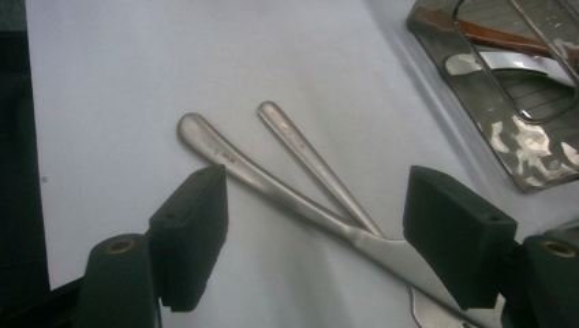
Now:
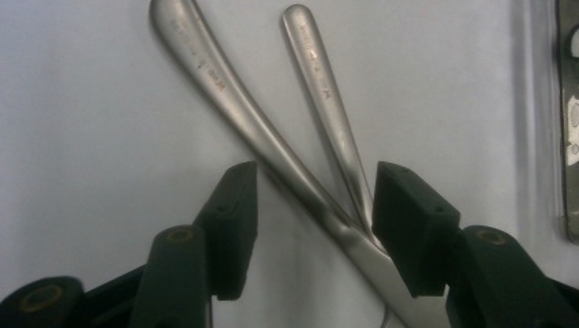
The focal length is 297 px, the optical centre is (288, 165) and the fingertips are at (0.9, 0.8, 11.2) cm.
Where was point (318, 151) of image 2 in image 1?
[309, 184]
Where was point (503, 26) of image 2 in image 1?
[400, 73]
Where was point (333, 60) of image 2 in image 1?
[299, 126]
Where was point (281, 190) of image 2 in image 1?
[290, 215]
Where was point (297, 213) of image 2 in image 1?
[302, 227]
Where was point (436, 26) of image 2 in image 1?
[357, 86]
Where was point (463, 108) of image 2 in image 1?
[398, 128]
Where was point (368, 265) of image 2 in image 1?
[375, 252]
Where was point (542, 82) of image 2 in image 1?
[444, 96]
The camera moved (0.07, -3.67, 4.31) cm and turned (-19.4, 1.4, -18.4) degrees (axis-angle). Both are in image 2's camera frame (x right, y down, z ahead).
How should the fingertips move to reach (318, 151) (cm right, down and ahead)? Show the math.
Match in image 1: (309, 184)
Lens distortion: small
With the camera's turn undone = (309, 184) rotated by (19.4, -1.4, 18.4) degrees = (312, 88)
Shift in y = 88 - 151 = -63 px
Pixels from centre = 88 - 165 = -77 px
Depth = (focal length * move down - pixels from centre * move ahead) / shift = (297 * (-3.67) - (-77) * 4.31) / (-63) = (-1089.99 - (-331.87)) / (-63) = -758.12 / (-63) = 12.0 cm
Right of the camera = (x - centre x) * depth / focal length = (318 - 288) * 12.0 / 297 = 1.2 cm
Down from the camera = (y - centre y) * depth / focal length = (151 - 165) * 12.0 / 297 = -0.6 cm
From the fingertips = (right, down, depth) - fingertips = (1.2, -0.6, 12.0) - (0.9, 0.8, 11.2) = (0.3, -1.4, 0.8) cm
Between the fingers? maybe
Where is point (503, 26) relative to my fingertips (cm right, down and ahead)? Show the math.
Match in image 1: (400, 73)
Lens distortion: small
With the camera's turn undone = (400, 73) rotated by (19.4, -1.4, 18.4) degrees = (453, -2)
Shift in x = 453 - 503 = -50 px
Pixels from centre = 453 - 288 = 165 px
Depth = (focal length * move right - pixels from centre * move ahead) / shift = (297 * 0.07 - 165 * 4.31) / (-50) = (20.79 - 711.15) / (-50) = -690.36 / (-50) = 13.8 cm
Right of the camera = (x - centre x) * depth / focal length = (503 - 288) * 13.8 / 297 = 10.0 cm
Down from the camera = (y - centre y) * depth / focal length = (26 - 165) * 13.8 / 297 = -6.5 cm
From the fingertips = (right, down, depth) - fingertips = (10.0, -6.5, 13.8) - (0.9, 0.8, 11.2) = (9.1, -7.3, 2.6) cm
Between the fingers? no
